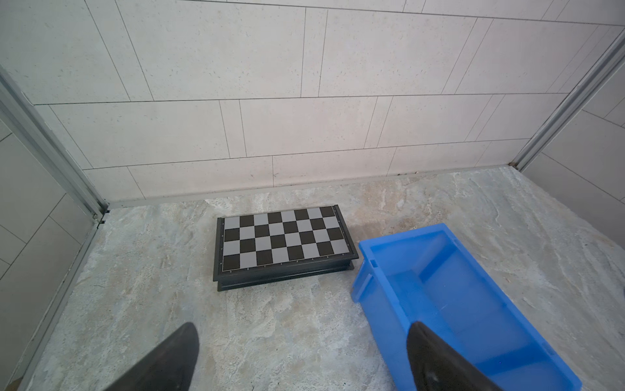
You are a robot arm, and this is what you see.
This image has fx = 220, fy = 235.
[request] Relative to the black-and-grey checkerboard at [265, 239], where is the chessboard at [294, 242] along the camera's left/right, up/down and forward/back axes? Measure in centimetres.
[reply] Right by 5.1 centimeters; down by 0.4 centimeters; back by 0.1 centimeters.
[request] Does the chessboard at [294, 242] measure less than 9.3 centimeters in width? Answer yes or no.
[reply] No.
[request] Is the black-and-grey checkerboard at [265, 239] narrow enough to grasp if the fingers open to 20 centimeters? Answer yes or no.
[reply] Yes.
